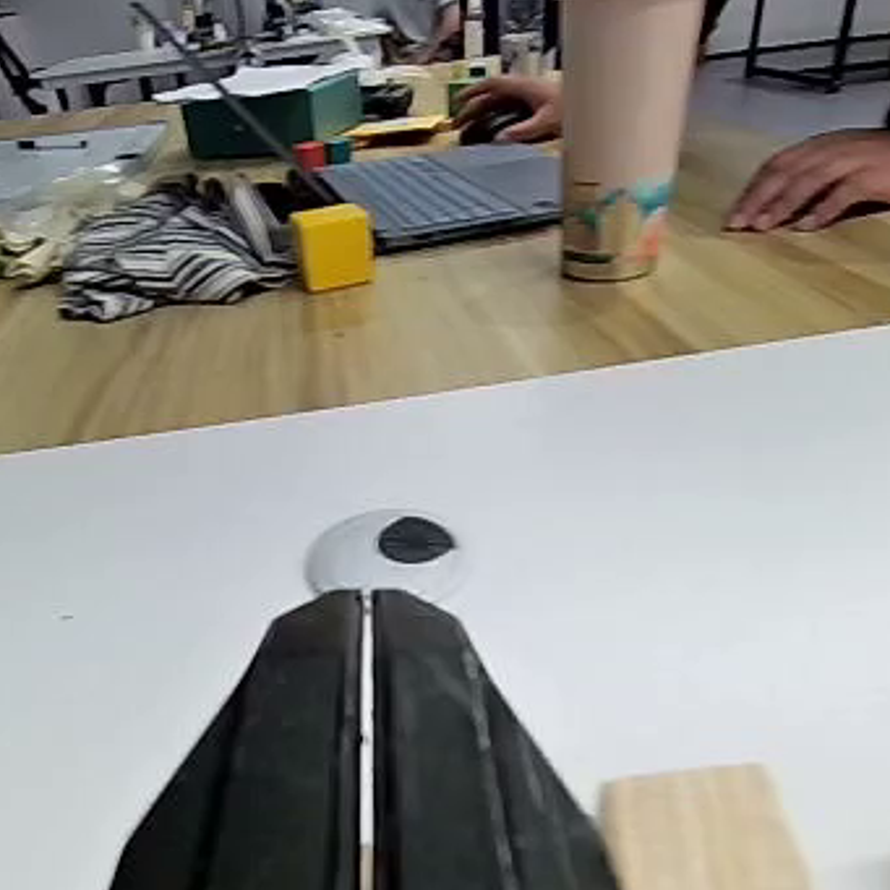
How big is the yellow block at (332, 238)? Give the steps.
Real size ≈ 5.4 cm
Edges: (327, 206), (341, 286)
Size in pixels = sqrt((341 - 327)^2 + (286 - 206)^2) = 81 px
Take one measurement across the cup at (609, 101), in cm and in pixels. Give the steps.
Real size ≈ 7.3 cm
Edges: (566, 102), (688, 101)
Size in pixels = sqrt((688 - 566)^2 + (102 - 101)^2) = 122 px
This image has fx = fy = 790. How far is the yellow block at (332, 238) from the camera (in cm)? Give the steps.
Depth = focal length * real size / size in pixels = 790 * 5.4 / 81 = 52.7 cm
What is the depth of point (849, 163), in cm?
56.4
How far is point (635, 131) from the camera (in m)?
0.465
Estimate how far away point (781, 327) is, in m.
0.424
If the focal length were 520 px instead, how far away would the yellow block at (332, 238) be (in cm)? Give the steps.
Depth = focal length * real size / size in pixels = 520 * 5.4 / 81 = 34.7 cm
